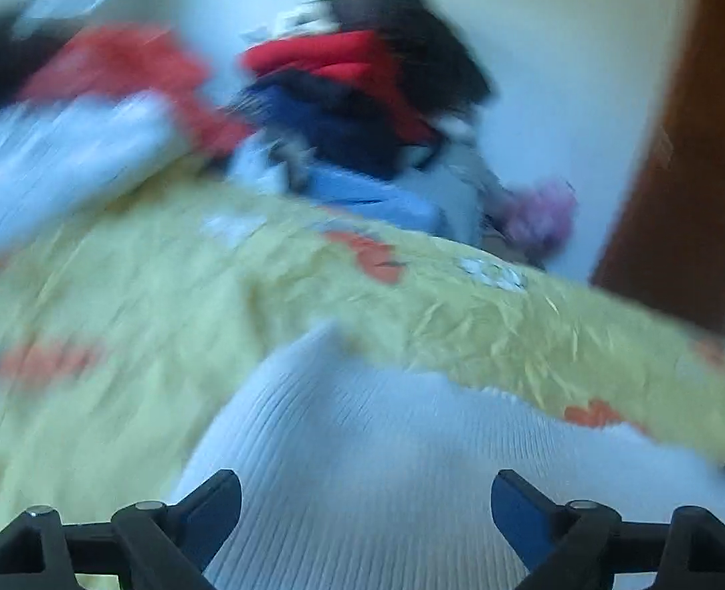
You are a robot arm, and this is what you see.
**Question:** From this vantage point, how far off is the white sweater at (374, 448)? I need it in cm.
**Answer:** About 24.9 cm.

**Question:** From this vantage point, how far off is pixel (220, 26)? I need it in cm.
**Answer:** About 224.9 cm.

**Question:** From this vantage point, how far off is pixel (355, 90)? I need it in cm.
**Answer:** About 151.8 cm.

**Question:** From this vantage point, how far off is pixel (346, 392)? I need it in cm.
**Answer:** About 28.6 cm.

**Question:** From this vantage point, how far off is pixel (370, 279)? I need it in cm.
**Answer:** About 49.1 cm.

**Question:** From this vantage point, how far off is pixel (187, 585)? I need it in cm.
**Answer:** About 6.5 cm.

